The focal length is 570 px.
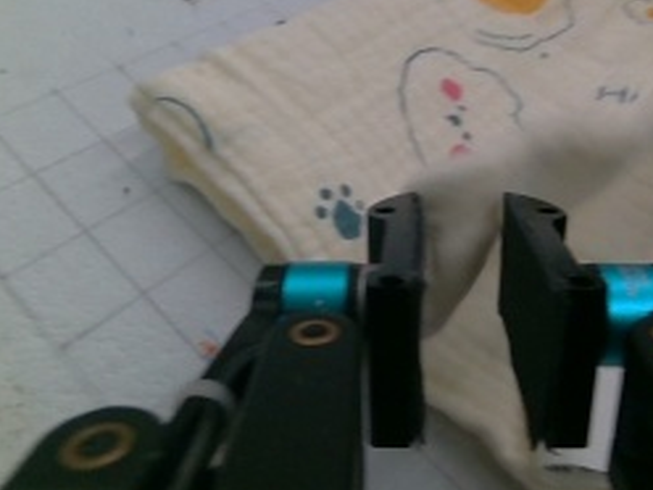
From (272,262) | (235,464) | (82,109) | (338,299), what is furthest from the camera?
(82,109)

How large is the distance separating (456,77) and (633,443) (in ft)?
0.487

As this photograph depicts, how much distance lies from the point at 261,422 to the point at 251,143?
0.109 m

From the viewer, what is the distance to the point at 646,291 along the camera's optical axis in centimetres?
7.0

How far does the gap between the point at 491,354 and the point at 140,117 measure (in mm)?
111

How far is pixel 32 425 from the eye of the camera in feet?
0.409

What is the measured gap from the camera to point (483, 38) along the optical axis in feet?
0.659

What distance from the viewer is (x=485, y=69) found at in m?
0.193

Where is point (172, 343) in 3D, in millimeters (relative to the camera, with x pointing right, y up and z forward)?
(-34, -22, 136)

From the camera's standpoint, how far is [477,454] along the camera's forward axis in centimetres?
11.6

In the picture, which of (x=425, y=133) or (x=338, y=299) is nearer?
(x=338, y=299)

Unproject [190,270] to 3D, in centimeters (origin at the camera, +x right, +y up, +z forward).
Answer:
(-3.3, -0.6, 14.7)

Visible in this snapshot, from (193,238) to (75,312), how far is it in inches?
1.23

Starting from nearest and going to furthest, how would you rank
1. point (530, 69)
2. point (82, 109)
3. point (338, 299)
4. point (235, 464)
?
point (235, 464)
point (338, 299)
point (82, 109)
point (530, 69)

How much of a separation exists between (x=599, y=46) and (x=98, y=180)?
187 mm

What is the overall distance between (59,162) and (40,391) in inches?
2.49

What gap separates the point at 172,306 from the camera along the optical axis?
14.1cm

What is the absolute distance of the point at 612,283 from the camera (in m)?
0.072

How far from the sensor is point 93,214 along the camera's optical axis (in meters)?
0.153

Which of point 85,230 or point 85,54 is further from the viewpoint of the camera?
point 85,54

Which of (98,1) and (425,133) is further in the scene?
(98,1)

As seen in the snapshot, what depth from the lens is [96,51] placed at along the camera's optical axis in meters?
0.187

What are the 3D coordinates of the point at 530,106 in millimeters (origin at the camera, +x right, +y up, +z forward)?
(71, 48, 189)
